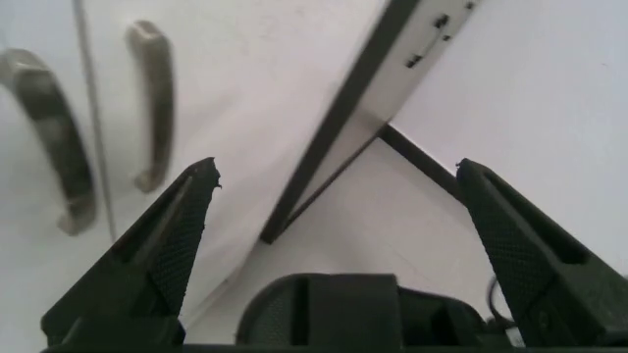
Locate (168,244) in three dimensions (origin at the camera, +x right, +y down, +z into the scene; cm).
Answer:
(-3.9, 1.8, 8.7)

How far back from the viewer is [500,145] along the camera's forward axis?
0.91 metres

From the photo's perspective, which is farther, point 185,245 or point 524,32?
point 524,32

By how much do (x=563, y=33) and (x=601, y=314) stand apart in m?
0.90

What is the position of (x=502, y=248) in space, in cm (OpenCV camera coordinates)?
(5.9, 2.1, 9.8)

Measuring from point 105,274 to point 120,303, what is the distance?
11 millimetres

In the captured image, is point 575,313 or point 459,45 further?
point 459,45

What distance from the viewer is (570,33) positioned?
0.71 meters

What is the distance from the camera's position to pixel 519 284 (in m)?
0.09

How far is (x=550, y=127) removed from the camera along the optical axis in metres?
0.82

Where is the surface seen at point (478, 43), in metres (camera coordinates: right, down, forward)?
(0.423, -0.348, 0.809)

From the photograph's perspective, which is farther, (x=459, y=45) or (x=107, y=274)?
(x=459, y=45)

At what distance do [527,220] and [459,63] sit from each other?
892mm

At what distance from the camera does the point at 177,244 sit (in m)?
0.09

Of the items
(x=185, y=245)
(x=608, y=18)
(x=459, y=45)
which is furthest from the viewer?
(x=459, y=45)

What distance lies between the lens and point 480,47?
809 mm

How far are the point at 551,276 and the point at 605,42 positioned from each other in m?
0.91

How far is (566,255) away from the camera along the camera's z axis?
83 mm

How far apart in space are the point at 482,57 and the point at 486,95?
0.10m

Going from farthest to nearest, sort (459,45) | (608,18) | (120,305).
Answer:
(459,45)
(608,18)
(120,305)

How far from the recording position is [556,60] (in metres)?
0.75

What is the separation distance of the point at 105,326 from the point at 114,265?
0.02 metres

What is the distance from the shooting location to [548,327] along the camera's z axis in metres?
0.08
